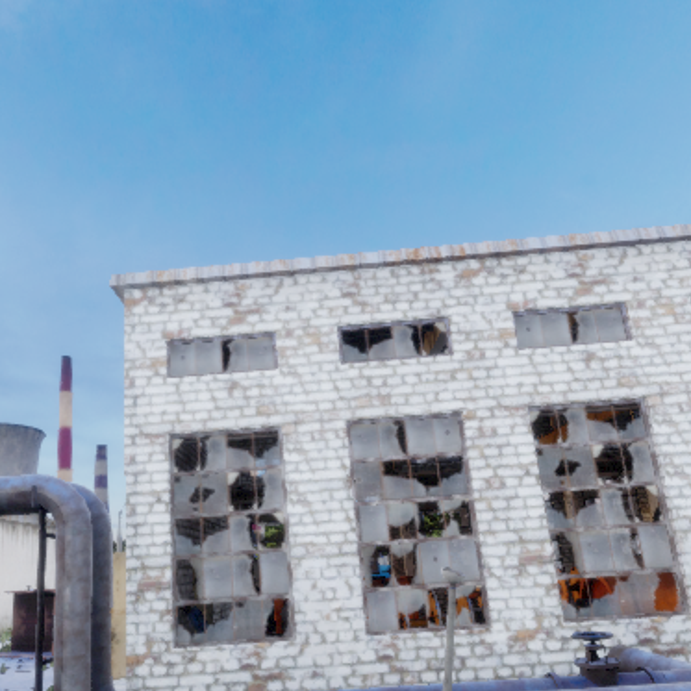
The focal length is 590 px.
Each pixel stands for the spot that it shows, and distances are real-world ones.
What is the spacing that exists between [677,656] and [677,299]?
8.67m

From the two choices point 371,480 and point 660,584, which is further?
point 371,480

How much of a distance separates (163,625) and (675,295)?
1517 cm

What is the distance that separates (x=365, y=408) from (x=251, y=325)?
373cm

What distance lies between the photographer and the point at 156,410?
577 inches

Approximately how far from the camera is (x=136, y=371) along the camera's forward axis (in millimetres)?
14992

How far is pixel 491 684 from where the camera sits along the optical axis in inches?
390

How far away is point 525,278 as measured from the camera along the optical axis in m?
16.4

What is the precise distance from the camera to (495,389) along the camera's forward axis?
1527cm

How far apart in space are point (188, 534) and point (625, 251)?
15.5 meters

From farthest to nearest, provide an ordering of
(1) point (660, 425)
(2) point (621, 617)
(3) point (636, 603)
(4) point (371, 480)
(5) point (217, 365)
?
(4) point (371, 480)
(5) point (217, 365)
(3) point (636, 603)
(1) point (660, 425)
(2) point (621, 617)

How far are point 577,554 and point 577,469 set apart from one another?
4.43 m

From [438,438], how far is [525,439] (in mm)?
18757

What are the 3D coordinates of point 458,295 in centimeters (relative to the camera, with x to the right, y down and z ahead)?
(285, -118, 1615)

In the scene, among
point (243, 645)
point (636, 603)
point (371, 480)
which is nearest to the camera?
point (243, 645)

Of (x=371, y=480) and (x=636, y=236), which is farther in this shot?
(x=371, y=480)

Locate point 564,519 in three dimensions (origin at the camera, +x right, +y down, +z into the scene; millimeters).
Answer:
(11556, 9502, 32123)

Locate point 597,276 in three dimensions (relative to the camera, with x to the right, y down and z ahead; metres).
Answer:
(6.42, -1.63, 16.50)

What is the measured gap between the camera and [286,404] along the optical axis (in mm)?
14875

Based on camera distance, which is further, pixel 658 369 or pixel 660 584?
pixel 660 584

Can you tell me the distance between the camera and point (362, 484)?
103 ft

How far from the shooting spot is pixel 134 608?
12.9 meters

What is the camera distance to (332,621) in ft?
42.9
